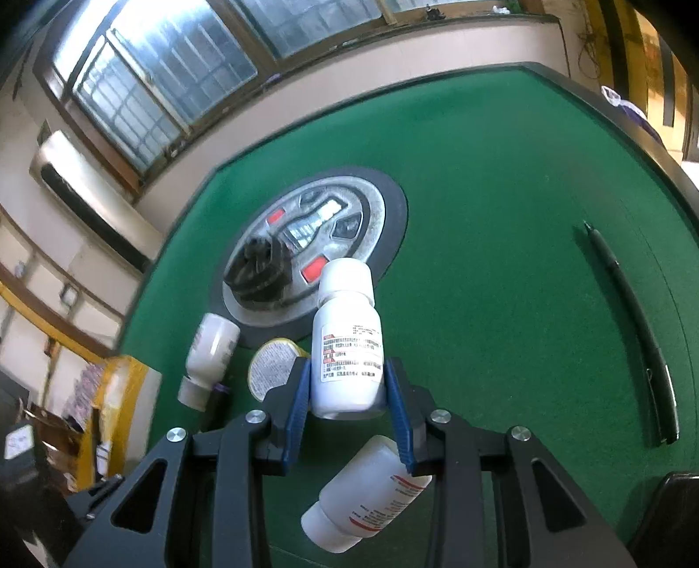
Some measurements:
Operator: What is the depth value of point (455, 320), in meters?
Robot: 0.150 meters.
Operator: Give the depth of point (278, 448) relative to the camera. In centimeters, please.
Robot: 6.6 centimeters.
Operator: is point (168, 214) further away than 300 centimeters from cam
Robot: No.
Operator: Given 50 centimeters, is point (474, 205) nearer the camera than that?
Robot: Yes.
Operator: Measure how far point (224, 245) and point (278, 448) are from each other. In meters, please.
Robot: 0.329 meters.
